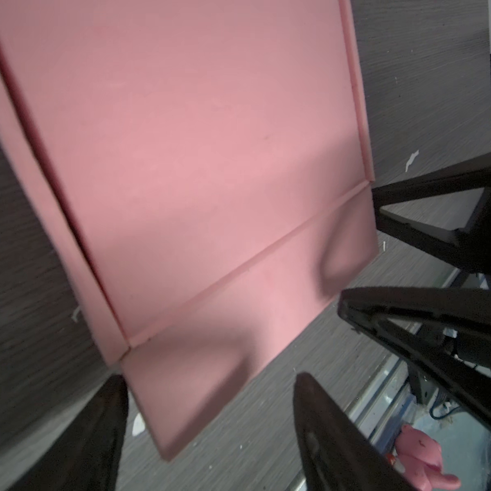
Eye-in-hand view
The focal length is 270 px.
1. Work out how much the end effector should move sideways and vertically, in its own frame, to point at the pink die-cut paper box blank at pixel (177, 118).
0.3 inches to the left, 3.1 inches up
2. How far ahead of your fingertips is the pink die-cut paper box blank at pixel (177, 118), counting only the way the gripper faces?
1.1 inches
